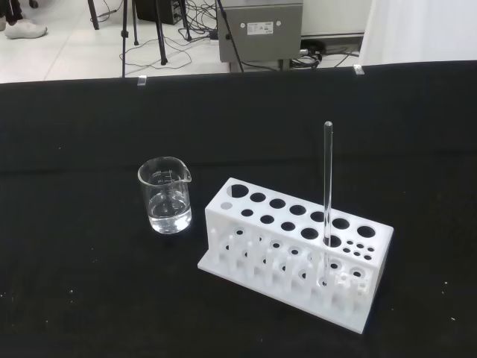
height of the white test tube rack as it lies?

9.2 cm.

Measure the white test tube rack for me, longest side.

23.0 cm.

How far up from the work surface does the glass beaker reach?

9.7 cm.

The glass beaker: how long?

11.3 cm.

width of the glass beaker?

6.2 cm.

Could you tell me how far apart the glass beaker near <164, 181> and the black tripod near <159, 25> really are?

221.3 cm.

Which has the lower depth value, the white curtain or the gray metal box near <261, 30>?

The white curtain.

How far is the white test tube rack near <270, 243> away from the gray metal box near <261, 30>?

205.1 cm.

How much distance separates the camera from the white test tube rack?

57.6 cm.

